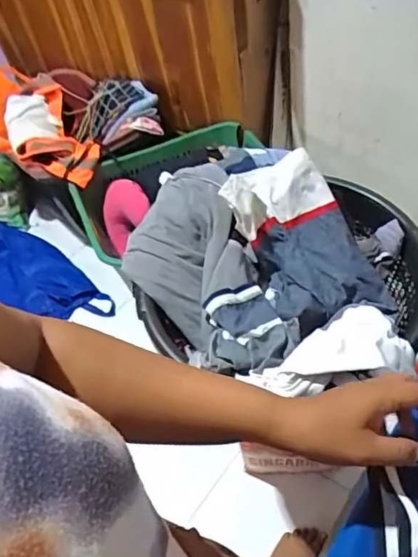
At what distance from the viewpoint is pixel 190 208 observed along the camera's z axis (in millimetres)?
941

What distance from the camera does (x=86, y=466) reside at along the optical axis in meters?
0.216

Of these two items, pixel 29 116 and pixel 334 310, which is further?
pixel 29 116

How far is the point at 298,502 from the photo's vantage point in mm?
1248

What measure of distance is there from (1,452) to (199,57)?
1.752 metres

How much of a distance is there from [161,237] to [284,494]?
75.3 cm

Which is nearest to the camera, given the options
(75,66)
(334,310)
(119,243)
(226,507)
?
(334,310)

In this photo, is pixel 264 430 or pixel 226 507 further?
pixel 226 507

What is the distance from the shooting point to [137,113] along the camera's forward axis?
6.042ft

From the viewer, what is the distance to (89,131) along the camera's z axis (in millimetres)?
1935

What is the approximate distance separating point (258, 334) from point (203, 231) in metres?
0.239

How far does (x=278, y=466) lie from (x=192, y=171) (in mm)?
726

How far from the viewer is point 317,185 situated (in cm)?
94.1

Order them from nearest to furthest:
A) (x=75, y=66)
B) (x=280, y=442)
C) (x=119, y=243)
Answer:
(x=280, y=442) < (x=119, y=243) < (x=75, y=66)

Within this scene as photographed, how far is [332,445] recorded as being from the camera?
0.367 m

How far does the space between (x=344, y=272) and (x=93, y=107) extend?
138.7 cm

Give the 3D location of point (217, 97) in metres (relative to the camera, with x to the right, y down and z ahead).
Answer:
(0.045, -0.607, 1.840)

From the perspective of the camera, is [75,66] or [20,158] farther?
[75,66]

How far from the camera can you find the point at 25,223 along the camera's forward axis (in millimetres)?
2169

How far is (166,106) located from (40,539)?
6.361 feet

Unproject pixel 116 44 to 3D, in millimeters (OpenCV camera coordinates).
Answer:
(-314, -840, 2045)

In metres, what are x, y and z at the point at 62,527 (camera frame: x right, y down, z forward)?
(-0.053, 0.093, 0.195)

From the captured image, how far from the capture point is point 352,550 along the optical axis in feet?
1.305
